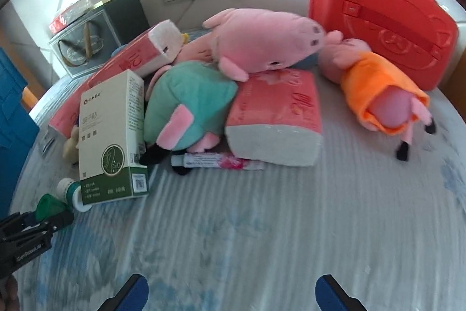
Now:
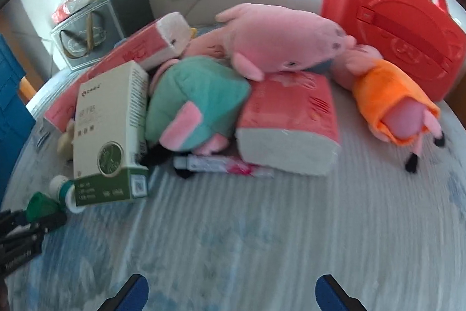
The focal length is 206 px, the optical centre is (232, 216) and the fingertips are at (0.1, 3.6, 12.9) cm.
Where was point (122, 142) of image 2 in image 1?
[123, 144]
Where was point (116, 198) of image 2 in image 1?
[120, 196]
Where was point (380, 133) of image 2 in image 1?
[367, 122]
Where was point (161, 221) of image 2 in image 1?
[161, 215]
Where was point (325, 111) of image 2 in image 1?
[307, 105]
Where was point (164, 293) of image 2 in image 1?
[164, 280]
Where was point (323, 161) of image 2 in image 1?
[308, 152]
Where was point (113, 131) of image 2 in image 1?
[114, 134]
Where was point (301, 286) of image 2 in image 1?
[292, 272]
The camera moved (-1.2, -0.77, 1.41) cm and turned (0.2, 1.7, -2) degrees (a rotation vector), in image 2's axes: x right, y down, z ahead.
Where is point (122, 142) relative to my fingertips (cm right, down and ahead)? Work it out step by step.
In image 1: (123, 144)
Lens distortion: too large to triangulate
Estimated depth ≈ 15.0 cm
Right of the camera ≈ -9.4 cm
Down from the camera ≈ -6.3 cm
Offset = (right, down, depth) - fingertips = (-9.4, -6.3, 15.0) - (0.1, 3.6, 12.9) = (-9.5, -9.9, 2.1) cm
Would closing now pinch that exact spot? no
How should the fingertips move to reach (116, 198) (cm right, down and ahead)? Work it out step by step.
In image 1: (120, 196)
Lens distortion: too large to triangulate
Estimated depth ≈ 15.8 cm
Right of the camera ≈ -10.1 cm
Down from the camera ≈ -1.5 cm
Offset = (right, down, depth) - fingertips = (-10.1, -1.5, 15.8) - (0.1, 3.6, 12.9) = (-10.2, -5.1, 2.9) cm
Would closing now pinch that exact spot? no
